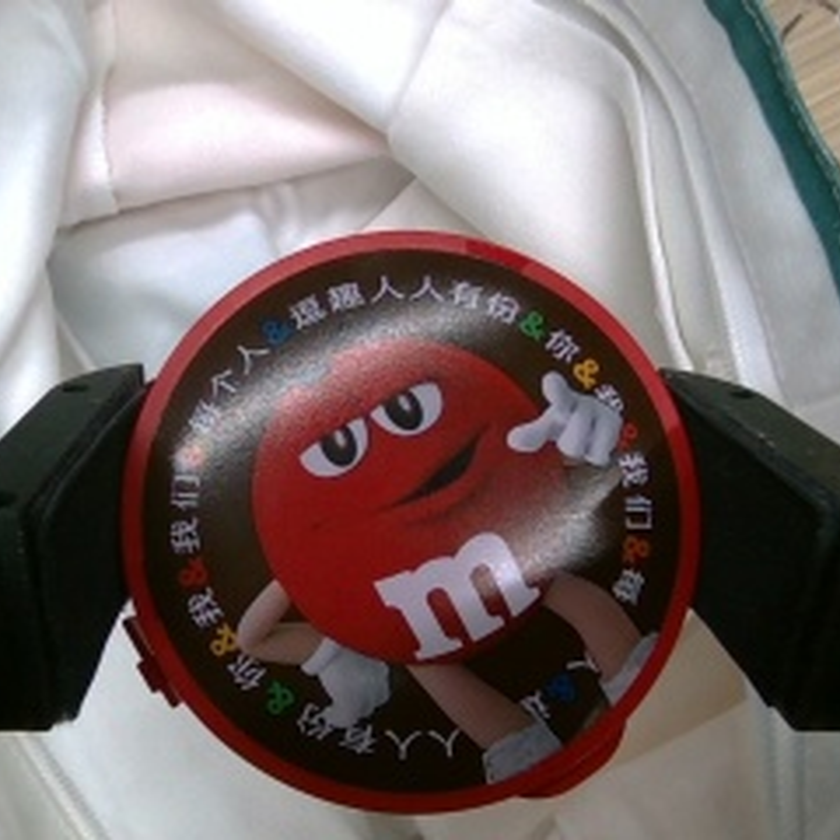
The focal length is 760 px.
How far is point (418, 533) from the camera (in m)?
0.084
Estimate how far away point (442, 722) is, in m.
0.081
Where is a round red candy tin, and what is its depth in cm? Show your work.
Pixel: (414, 516)
Edge pixels: (124, 521), (694, 521)
Apparent span = 694 - 124 = 570 px
Actual span: about 6.5 cm
Depth = focal length * actual span / apparent span = 760 * 6.5 / 570 = 8.7 cm
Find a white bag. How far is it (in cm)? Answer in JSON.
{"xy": [99, 152], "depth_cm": 22.6}
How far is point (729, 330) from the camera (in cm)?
16.8
